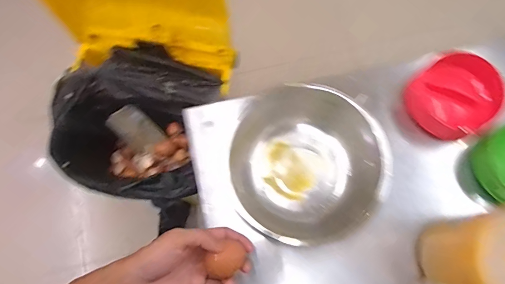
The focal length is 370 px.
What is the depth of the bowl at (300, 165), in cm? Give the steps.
Edges: (228, 165), (392, 165)
Physical size ≈ 22.6 cm
Apparent size = 392 - 228 = 164 px
Depth = focal length × physical size / apparent size = 370 × 22.6 / 164 = 51.0 cm
